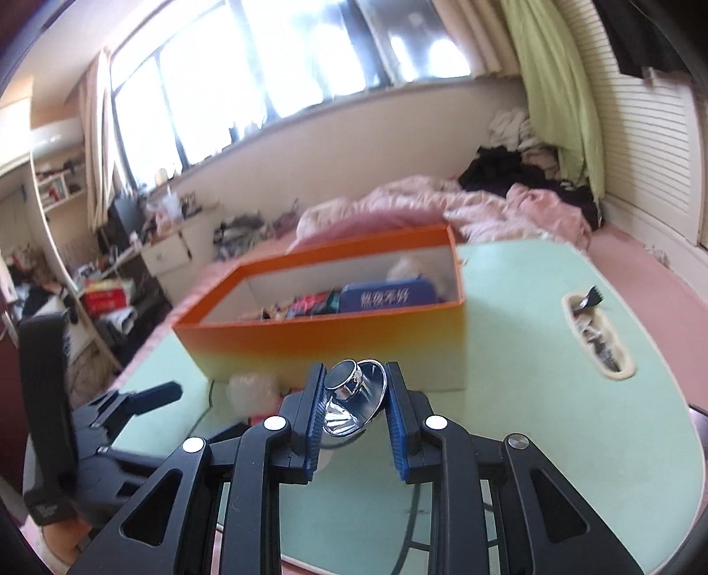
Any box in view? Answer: Yes.
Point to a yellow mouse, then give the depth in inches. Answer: No yellow mouse visible.
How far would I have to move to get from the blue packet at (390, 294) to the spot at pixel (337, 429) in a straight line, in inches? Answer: ~3.6 inches.
